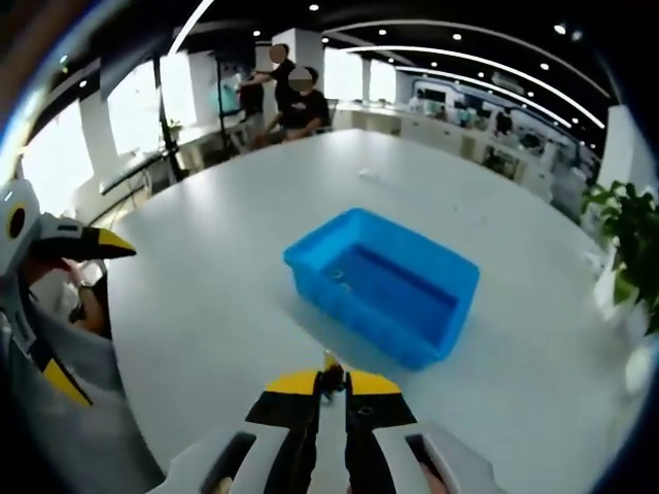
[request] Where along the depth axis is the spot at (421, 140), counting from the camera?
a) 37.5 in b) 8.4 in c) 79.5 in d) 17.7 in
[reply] c)
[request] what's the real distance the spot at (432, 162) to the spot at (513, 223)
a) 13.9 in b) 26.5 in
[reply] a)
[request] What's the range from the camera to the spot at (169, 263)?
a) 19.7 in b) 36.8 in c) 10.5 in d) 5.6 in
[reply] c)
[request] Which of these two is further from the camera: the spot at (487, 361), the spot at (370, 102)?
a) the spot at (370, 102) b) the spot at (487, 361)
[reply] a)
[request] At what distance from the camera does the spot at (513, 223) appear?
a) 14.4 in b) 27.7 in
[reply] a)
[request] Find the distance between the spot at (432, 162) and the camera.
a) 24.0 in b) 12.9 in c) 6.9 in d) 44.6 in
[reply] a)
